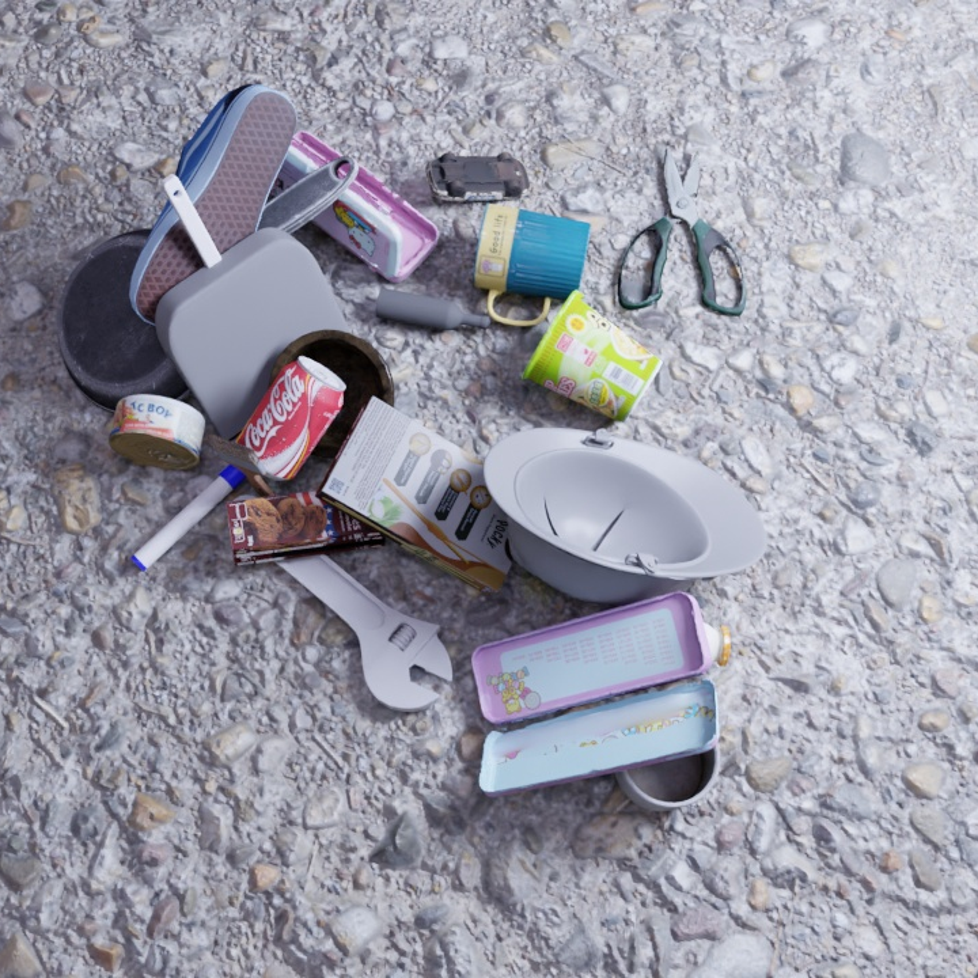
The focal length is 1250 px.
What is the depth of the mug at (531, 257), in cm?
123.8
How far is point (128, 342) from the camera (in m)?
1.176
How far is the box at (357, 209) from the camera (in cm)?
125.3
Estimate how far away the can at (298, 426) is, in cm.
114.5
